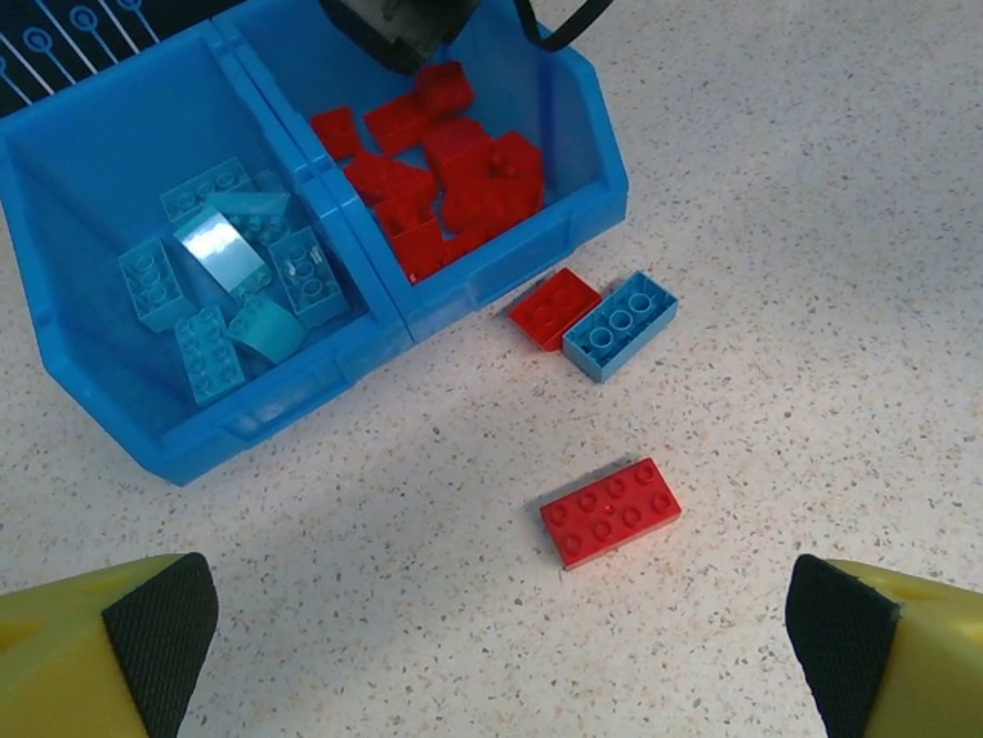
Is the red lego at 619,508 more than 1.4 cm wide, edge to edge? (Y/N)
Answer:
Y
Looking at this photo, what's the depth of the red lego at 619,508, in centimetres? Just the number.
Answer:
29.8
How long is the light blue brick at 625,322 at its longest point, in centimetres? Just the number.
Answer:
6.9
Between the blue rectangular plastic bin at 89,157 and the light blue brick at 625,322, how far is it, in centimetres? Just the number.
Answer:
35.9
